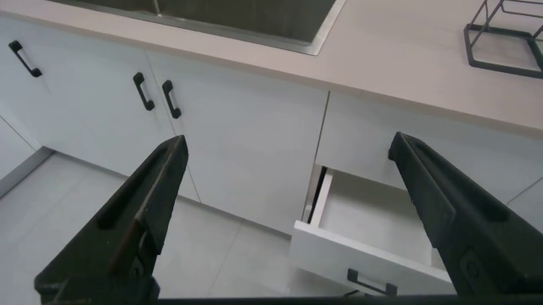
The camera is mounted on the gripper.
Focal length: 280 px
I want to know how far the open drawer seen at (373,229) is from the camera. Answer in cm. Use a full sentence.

The open drawer seen at (373,229) is at a depth of 71.9 centimetres.

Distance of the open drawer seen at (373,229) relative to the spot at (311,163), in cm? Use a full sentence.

The open drawer seen at (373,229) lies at a distance from the spot at (311,163) of about 26.6 centimetres.

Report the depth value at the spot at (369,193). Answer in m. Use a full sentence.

Measured from the camera, the spot at (369,193) is 0.780 metres away.

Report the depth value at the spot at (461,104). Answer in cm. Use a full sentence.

The camera is separated from the spot at (461,104) by 42.1 centimetres.

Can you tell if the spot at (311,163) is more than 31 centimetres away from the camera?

yes

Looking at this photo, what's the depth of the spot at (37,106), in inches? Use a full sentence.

The z-distance from the camera to the spot at (37,106) is 35.1 inches.

